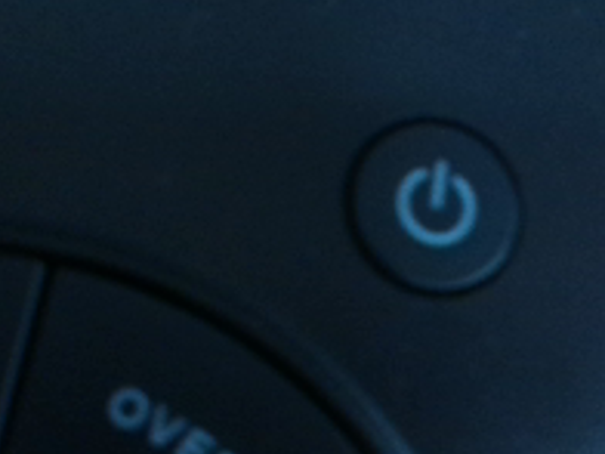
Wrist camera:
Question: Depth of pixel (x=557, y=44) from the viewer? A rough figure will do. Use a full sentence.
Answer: Pixel (x=557, y=44) is at a depth of 7 centimeters.

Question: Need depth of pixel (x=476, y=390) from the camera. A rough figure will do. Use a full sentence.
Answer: Pixel (x=476, y=390) has a depth from the camera of 6 centimeters.

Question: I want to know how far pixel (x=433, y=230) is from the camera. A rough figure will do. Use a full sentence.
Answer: By my estimate, pixel (x=433, y=230) is 6 centimeters from the camera.

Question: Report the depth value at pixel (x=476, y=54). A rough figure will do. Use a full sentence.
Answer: In this image, the depth of pixel (x=476, y=54) is roughly 7 centimeters.

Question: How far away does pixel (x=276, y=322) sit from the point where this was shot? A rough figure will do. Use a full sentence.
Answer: The camera's distance to pixel (x=276, y=322) comes out to 6 centimeters.

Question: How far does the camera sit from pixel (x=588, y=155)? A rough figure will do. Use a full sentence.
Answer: From the viewpoint of this photo, pixel (x=588, y=155) is 7 centimeters away.

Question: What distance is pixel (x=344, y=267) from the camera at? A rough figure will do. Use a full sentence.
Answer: By my estimate, pixel (x=344, y=267) is 6 centimeters from the camera.

